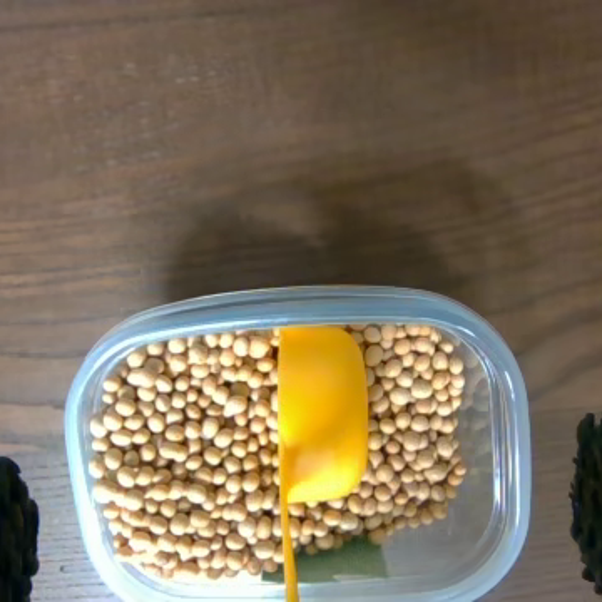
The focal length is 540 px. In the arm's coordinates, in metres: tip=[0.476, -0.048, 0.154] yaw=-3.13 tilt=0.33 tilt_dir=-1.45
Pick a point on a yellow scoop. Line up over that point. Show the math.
Yellow scoop: pixel (323, 367)
Going straight down, the gripper lands at: (293, 367)
Gap right in the image ~ 0.011 m
Gap up in the image ~ 0.000 m
Image right, in the arm's axes = (cos(yaw), sin(yaw)) = (cos(-3.13), sin(-3.13)) = (-1.000, -0.012)
Image up, in the arm's axes = (-sin(yaw), cos(yaw)) = (0.012, -1.000)
Move = gap right * image right + gap up * image up = 0.011 * (-1.000, -0.012) + 0.000 * (0.012, -1.000) = (-0.011, 0.000) m
Goal = tip + move = (0.476, -0.048) + (-0.011, 0.000) = (0.465, -0.048) m
Length of the move = sqrt((-0.011)**2 + 0.000**2) = 0.011 m
Lined up already (within 0.02 m)? 0.011 < 0.02, so yes
